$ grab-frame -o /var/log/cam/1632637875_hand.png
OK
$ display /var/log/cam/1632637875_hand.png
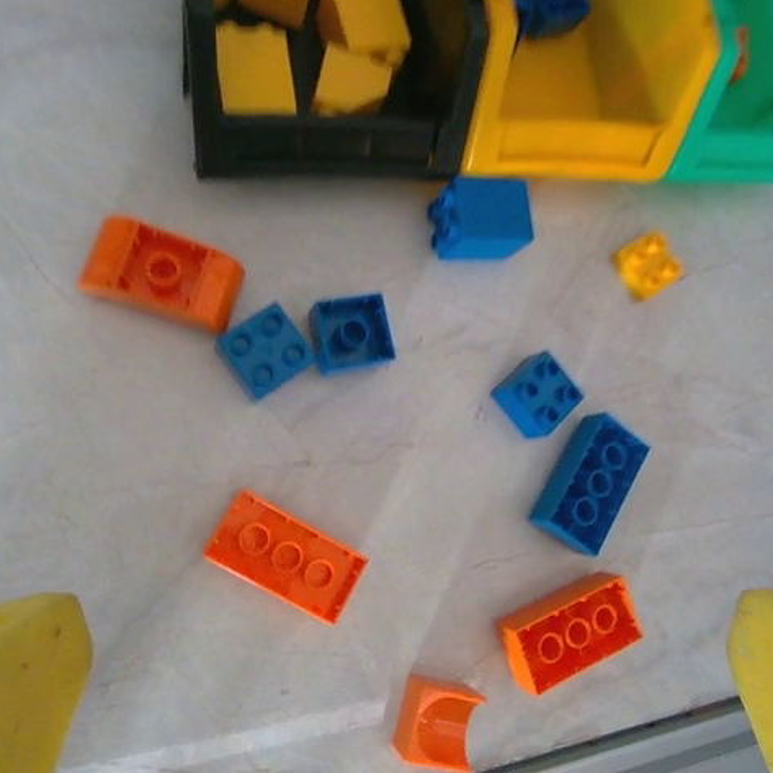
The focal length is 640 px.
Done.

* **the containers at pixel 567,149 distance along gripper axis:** 264 mm
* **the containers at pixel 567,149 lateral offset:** Right 81 mm
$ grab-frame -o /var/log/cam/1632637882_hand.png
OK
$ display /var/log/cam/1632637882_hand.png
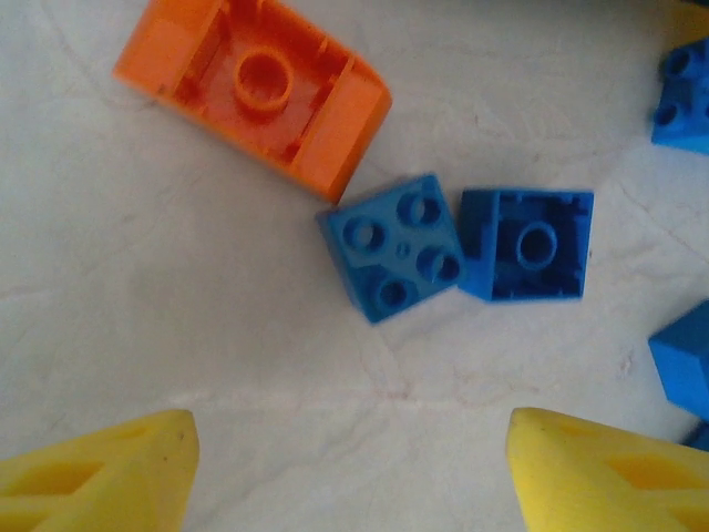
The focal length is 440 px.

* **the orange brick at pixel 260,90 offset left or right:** Left 22 mm
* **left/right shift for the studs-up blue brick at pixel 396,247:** Right 12 mm
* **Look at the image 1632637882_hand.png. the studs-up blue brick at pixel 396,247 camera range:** 113 mm
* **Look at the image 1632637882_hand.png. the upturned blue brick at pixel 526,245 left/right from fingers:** Right 51 mm
